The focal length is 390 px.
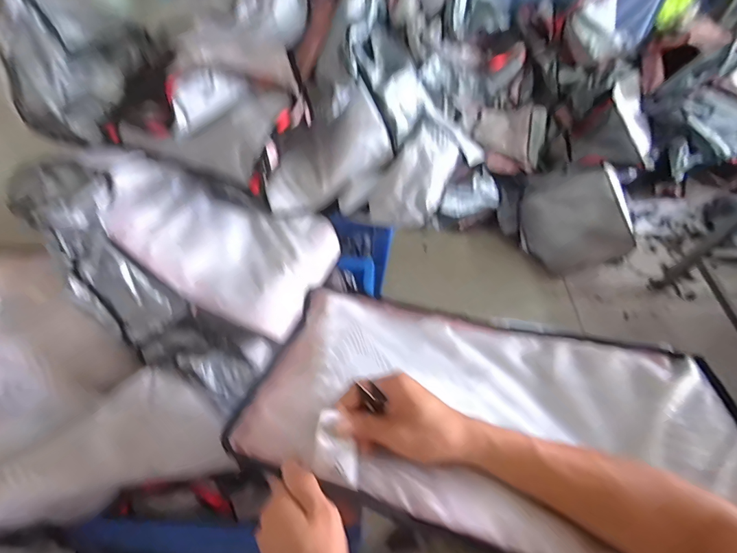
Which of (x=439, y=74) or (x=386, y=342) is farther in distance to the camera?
(x=439, y=74)

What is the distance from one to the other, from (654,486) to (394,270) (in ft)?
3.477

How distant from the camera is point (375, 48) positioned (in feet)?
2.995

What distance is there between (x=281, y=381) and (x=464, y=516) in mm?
235

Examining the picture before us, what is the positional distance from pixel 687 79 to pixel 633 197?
50.5cm

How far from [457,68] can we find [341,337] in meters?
1.607

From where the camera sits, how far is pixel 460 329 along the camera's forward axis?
0.623 meters

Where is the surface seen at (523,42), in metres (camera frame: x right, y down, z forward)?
(0.677, -1.022, 1.721)

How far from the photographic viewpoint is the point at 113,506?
683 mm

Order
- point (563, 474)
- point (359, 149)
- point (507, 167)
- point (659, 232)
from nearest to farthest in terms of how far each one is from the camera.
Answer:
point (563, 474), point (359, 149), point (507, 167), point (659, 232)

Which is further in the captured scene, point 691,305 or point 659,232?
point 659,232

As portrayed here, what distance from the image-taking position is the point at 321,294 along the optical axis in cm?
61.9

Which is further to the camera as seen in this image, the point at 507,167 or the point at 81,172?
the point at 507,167

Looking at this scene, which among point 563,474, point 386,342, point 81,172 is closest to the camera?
point 563,474

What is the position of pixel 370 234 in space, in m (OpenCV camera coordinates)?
(0.006, -0.105, 0.991)

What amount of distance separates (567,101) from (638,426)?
1706 millimetres

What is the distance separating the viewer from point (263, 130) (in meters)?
0.767

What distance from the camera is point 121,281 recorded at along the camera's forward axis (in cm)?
77.6

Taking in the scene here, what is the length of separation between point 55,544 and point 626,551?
0.768 m

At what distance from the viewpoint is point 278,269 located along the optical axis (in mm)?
846

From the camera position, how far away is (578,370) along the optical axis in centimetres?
56.6

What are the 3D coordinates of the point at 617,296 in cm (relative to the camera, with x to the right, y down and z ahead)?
(97.5, 7.9, 154.2)

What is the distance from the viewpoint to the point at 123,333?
30.04 inches
